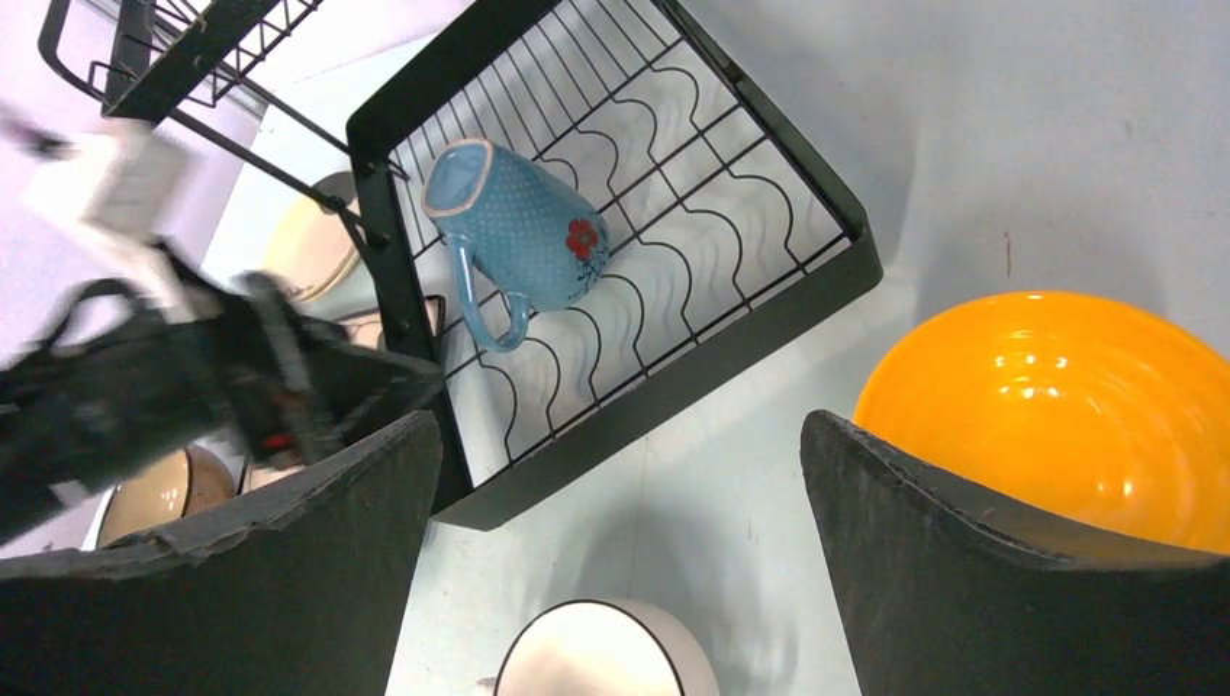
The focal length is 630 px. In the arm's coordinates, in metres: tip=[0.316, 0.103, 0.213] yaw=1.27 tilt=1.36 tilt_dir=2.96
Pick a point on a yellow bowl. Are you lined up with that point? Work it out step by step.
Yellow bowl: at (1047, 392)
Going straight down, the gripper lands at: (826, 535)
Gap right in the image ≈ 0.103 m
Gap up in the image ≈ 0.037 m
Image right, in the arm's axes = (cos(yaw), sin(yaw)) = (cos(1.27), sin(1.27)) = (0.296, 0.955)
Image up, in the arm's axes = (-sin(yaw), cos(yaw)) = (-0.955, 0.296)
Move = gap right · image right + gap up · image up = 0.103 · (0.296, 0.955) + 0.037 · (-0.955, 0.296) = (-0.005, 0.109) m
New position = tip + move = (0.316, 0.103) + (-0.005, 0.109) = (0.311, 0.212) m
Distance to move = √((-0.005)² + 0.109²) = 0.109 m
Lined up (within 0.02 m)? 0.109 ≥ 0.02, so no
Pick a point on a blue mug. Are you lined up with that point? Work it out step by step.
Blue mug: at (522, 231)
Going straight down, the gripper lands at: (826, 535)
Gap right in the image ≈ -0.123 m
Gap up in the image ≈ 0.166 m
Image right, in the arm's axes = (cos(yaw), sin(yaw)) = (cos(1.27), sin(1.27)) = (0.296, 0.955)
Image up, in the arm's axes = (-sin(yaw), cos(yaw)) = (-0.955, 0.296)
Move = gap right · image right + gap up · image up = -0.123 · (0.296, 0.955) + 0.166 · (-0.955, 0.296) = (-0.195, -0.068) m
New position = tip + move = (0.316, 0.103) + (-0.195, -0.068) = (0.121, 0.035) m
Distance to move = √((-0.195)² + (-0.068)²) = 0.207 m
Lined up (within 0.02 m)? 0.207 ≥ 0.02, so no
